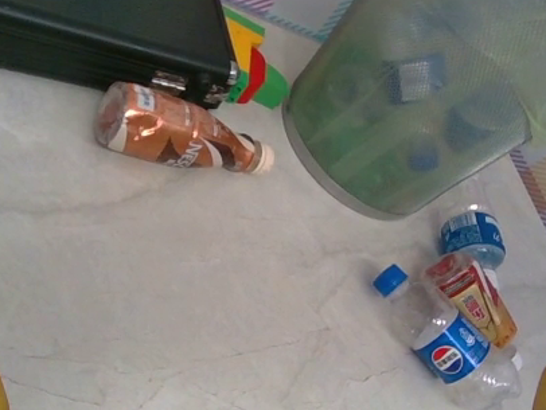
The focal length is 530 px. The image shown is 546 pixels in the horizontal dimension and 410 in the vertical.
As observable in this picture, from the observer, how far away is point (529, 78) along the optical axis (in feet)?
1.343

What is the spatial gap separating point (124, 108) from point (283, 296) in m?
0.205

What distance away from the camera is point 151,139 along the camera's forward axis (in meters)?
0.414

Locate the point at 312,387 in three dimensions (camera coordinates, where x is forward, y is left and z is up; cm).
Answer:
(42.7, -3.2, -14.7)

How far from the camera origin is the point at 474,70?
427mm

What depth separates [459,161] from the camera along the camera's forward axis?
1.670ft

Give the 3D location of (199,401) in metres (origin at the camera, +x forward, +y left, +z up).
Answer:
(0.370, 0.051, -0.137)

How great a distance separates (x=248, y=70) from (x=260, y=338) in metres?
0.282

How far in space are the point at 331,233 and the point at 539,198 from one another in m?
0.559

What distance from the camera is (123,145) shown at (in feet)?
1.349

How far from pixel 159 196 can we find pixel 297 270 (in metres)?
0.143

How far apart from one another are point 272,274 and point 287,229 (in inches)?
2.26

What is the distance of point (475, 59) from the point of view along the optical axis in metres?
0.420

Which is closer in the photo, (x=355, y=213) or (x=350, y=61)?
(x=350, y=61)

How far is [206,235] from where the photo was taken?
45.0cm

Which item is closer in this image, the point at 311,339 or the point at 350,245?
the point at 311,339

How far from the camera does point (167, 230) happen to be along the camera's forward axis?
1.415 ft

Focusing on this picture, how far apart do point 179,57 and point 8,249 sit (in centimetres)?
21.3

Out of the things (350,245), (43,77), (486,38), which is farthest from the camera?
(350,245)

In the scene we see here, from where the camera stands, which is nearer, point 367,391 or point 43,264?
point 43,264

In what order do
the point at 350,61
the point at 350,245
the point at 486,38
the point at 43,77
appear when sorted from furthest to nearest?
the point at 350,245, the point at 350,61, the point at 43,77, the point at 486,38

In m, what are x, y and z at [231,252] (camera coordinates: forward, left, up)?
(0.456, 0.035, -0.040)

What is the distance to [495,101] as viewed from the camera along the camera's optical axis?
441 mm
